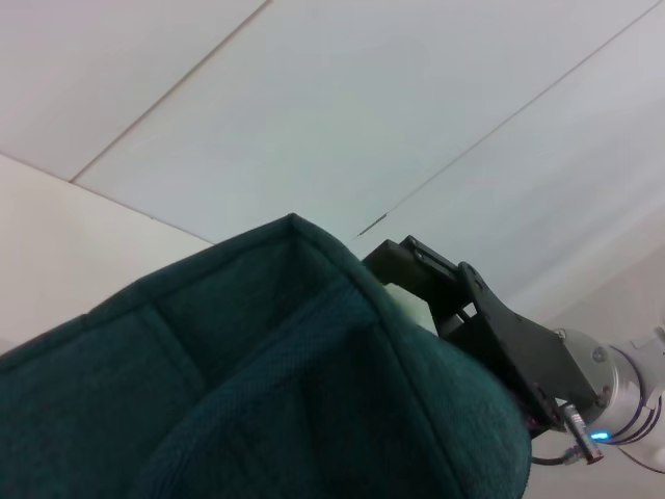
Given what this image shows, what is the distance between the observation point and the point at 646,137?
977 millimetres

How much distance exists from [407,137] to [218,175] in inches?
8.35

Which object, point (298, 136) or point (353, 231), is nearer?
point (298, 136)

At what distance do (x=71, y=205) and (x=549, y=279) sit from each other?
3.556 feet

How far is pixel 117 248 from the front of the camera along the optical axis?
52.2 centimetres

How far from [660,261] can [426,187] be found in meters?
1.114

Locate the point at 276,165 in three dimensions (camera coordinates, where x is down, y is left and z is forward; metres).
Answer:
(-0.084, 0.047, 0.610)

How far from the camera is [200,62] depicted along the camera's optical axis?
471mm

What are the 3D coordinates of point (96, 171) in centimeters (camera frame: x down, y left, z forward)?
(-6.5, 18.4, 51.1)

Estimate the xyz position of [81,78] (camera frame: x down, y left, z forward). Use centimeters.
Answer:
(-11.9, 16.7, 43.8)

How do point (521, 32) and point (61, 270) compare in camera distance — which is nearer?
point (61, 270)

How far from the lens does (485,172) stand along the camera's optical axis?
81.5cm

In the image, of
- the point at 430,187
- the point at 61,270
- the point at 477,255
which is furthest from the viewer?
the point at 477,255

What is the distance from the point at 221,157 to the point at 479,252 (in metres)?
0.579

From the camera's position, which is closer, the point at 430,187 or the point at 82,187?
the point at 82,187

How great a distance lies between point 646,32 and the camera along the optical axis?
72.6 centimetres

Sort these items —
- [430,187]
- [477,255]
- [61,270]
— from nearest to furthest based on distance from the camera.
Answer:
[61,270] < [430,187] < [477,255]

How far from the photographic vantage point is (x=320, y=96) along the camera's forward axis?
1.832ft

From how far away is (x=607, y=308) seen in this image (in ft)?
5.381

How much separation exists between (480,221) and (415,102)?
0.349 meters

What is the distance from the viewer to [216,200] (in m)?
0.611

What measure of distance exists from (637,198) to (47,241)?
1.075 meters

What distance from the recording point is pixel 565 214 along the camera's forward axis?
3.519ft
